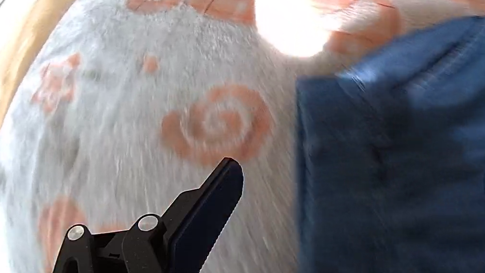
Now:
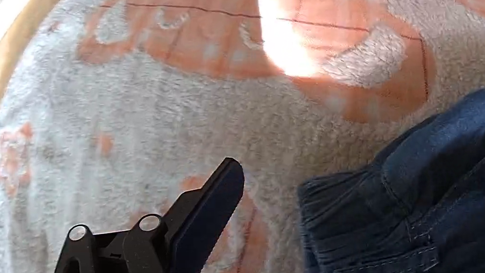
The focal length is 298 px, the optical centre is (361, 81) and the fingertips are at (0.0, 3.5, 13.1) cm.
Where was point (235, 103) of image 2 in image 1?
[257, 39]
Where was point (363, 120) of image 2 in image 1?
[346, 53]
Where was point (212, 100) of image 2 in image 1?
[241, 37]
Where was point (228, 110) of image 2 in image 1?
[251, 42]
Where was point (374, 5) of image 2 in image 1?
out of view
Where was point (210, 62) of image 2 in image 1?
[240, 13]
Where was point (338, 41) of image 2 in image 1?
[333, 4]
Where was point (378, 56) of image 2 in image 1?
[361, 15]
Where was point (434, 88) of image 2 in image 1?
[397, 36]
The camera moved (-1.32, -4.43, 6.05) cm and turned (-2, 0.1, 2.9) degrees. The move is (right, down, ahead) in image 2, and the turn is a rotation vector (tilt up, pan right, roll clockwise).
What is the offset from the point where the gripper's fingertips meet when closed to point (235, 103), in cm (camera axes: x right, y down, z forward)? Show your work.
Match in image 1: (257, 39)
Lens distortion: too large to triangulate
Depth ~ 13.9 cm
Right of the camera ~ -6.3 cm
Down from the camera ~ 1.1 cm
Offset = (right, down, depth) - fingertips = (-6.3, 1.1, 13.9) - (0.0, 3.5, 13.1) = (-6.3, -2.4, 0.8) cm
Is that point where the fingertips would close? no
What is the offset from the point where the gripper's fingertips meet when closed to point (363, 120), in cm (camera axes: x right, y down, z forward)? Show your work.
Match in image 1: (346, 53)
Lens distortion: small
Corrected for the turn = (346, 53) rotated by (2, -0.1, -2.9) degrees = (344, 43)
Parallax in y = 43 - 120 = -77 px
Pixels from centre = 43 - 81 = -38 px
Depth = (focal length * move down - pixels from centre * move ahead) / parallax = (298 * (-4.43) - (-38) * 6.05) / (-77) = (-1320.14 - (-229.9)) / (-77) = -1090.24 / (-77) = 14.2 cm
Right of the camera = (x - centre x) * depth / focal length = (363 - 361) * 14.2 / 298 = 0.1 cm
Down from the camera = (y - centre y) * depth / focal length = (120 - 81) * 14.2 / 298 = 1.9 cm
Offset = (right, down, depth) - fingertips = (0.1, 1.9, 14.2) - (0.0, 3.5, 13.1) = (0.1, -1.6, 1.1) cm
Is that point where the fingertips would close? no
